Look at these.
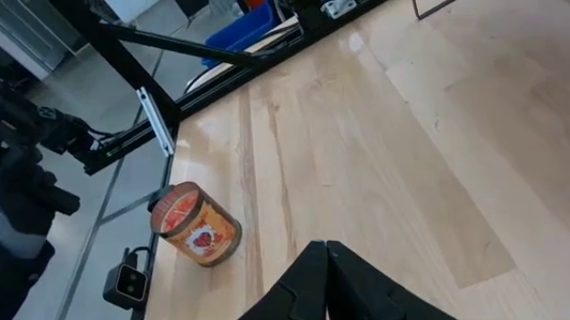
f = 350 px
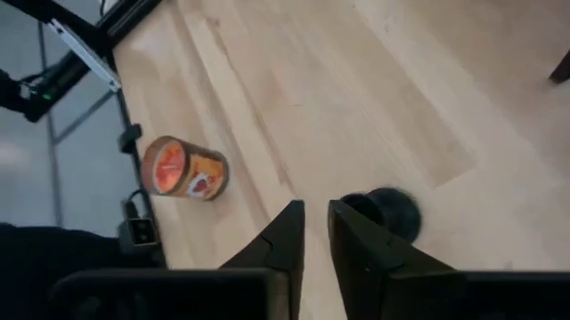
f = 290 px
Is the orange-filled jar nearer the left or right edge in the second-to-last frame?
left
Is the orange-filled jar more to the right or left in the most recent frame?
left
